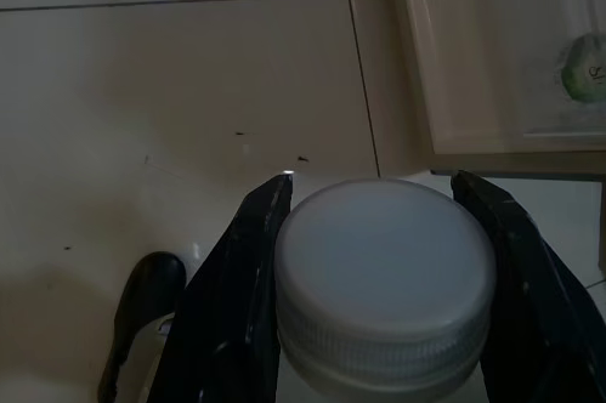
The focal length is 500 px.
A gripper closing on the white cap needs an opening of about 32 mm.
